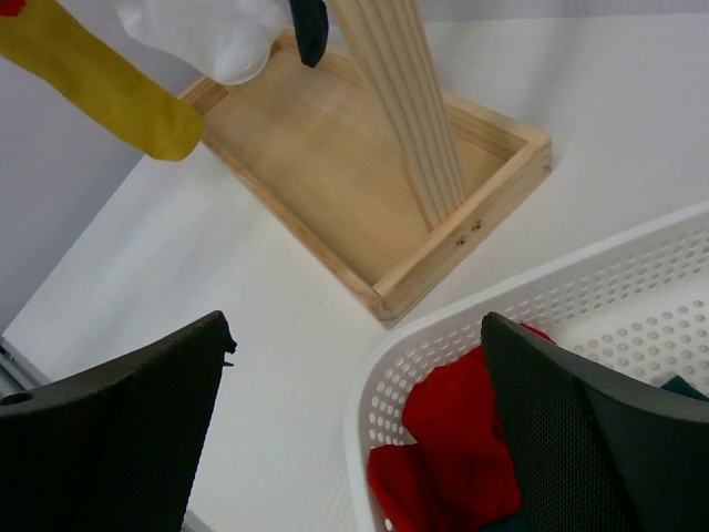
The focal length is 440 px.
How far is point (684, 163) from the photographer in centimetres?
39.4

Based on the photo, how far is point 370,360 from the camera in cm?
32.7

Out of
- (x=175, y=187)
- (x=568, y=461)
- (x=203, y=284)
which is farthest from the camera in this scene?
(x=175, y=187)

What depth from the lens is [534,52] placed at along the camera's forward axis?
1.740ft

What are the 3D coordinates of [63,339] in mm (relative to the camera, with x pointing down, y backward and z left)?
(99, -605, 417)

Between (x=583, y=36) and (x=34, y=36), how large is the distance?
571mm

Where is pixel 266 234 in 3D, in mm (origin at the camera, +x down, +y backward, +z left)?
(-45, -553, 119)

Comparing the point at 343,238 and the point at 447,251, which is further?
the point at 343,238

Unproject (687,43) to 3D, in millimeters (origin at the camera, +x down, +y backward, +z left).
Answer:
(-240, -456, -349)

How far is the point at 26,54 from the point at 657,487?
0.505 metres

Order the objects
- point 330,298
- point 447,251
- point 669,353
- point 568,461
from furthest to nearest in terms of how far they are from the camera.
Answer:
point 330,298 > point 447,251 > point 669,353 > point 568,461

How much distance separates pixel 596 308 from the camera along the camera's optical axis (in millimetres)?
345

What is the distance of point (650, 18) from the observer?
49.2cm

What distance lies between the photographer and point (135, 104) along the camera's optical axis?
1.490 feet

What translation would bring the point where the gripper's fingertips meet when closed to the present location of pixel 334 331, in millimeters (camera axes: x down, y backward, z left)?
(48, -299, 25)

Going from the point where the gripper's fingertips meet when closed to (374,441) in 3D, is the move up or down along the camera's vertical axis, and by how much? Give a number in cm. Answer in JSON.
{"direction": "down", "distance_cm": 10.9}

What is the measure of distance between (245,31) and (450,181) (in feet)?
0.981

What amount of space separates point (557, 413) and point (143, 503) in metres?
0.090

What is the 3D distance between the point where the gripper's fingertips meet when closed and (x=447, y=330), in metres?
0.195

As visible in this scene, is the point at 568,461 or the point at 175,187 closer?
the point at 568,461

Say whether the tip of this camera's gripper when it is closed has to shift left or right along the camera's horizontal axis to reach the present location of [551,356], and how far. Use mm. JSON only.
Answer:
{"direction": "right", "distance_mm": 46}

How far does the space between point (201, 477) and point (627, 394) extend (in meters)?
0.442

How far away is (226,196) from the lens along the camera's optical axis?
621 mm

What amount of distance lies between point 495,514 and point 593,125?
15.19 inches

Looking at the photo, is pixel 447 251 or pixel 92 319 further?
pixel 92 319

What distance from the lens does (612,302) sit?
1.121 feet

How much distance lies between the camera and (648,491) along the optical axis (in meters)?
0.065
